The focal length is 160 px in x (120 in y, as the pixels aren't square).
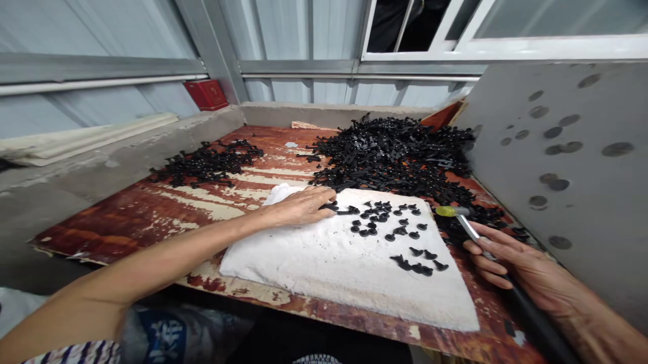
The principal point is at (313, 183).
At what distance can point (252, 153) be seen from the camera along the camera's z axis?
551mm

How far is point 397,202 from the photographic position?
1.113 ft

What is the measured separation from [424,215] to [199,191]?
52.7cm

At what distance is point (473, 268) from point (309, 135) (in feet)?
2.318

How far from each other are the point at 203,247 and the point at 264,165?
36.4cm

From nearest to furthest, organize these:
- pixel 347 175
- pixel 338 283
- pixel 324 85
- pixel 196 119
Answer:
pixel 338 283, pixel 347 175, pixel 196 119, pixel 324 85

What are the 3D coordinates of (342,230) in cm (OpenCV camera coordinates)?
(5.4, 11.5, 28.9)

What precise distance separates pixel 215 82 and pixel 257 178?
2.121ft

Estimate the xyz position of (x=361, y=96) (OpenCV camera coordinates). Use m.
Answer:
(0.229, -0.546, 0.741)

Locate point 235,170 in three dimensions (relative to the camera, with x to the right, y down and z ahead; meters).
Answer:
(-0.232, -0.051, 0.474)

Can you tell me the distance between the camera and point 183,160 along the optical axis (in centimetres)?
46.1

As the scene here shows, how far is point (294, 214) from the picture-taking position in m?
0.229

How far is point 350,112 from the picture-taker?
0.691m

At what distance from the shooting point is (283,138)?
2.235ft

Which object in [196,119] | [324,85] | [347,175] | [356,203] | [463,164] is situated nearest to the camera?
[356,203]

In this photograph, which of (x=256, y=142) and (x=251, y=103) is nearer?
(x=256, y=142)

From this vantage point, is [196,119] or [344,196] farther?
[196,119]

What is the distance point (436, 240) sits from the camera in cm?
26.8

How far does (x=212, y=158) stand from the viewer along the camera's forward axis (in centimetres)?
48.9

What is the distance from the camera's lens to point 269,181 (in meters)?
0.440

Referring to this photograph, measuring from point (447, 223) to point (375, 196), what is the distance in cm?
14.8

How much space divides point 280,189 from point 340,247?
0.212 metres

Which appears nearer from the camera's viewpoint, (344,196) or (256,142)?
(344,196)
